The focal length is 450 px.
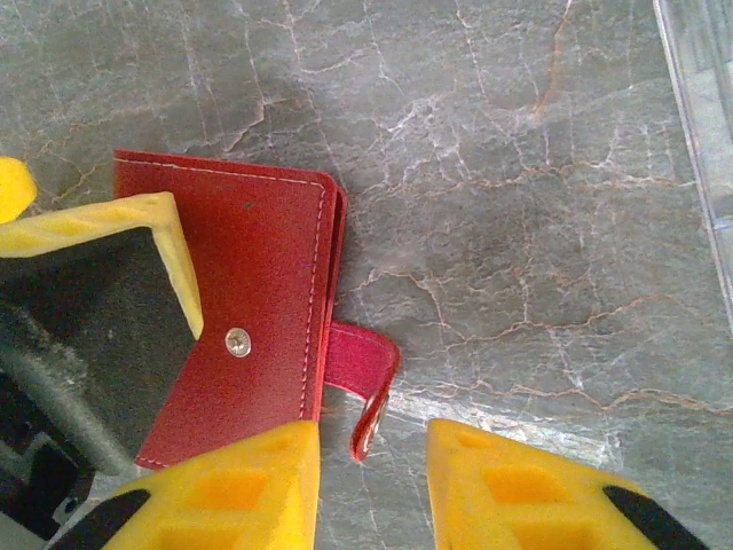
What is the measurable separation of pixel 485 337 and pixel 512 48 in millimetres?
75

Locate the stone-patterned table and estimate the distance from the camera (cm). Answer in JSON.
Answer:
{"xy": [515, 229], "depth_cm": 11.7}

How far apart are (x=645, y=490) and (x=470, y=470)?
85 mm

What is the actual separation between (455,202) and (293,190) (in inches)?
1.71

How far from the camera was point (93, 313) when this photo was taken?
3.38 inches

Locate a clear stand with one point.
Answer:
[701, 138]

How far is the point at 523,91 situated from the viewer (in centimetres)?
11.0

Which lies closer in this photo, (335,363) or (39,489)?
(39,489)

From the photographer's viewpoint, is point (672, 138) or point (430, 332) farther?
point (430, 332)

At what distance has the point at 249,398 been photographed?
0.137 m

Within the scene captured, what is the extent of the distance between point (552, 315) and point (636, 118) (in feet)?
0.170

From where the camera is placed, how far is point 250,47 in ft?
0.424

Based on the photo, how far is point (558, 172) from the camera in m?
0.111

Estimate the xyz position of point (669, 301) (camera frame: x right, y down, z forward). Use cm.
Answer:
(7.4, 0.8, 11.0)

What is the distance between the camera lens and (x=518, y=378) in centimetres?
12.6

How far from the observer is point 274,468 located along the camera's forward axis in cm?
7.1

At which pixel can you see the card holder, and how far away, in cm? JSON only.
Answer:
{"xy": [258, 253], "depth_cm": 12.6}

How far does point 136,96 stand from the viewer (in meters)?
0.144

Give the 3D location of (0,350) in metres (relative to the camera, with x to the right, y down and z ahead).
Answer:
(-0.062, 0.013, 0.074)

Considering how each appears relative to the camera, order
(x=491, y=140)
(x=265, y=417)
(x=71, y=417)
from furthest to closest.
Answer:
1. (x=265, y=417)
2. (x=491, y=140)
3. (x=71, y=417)
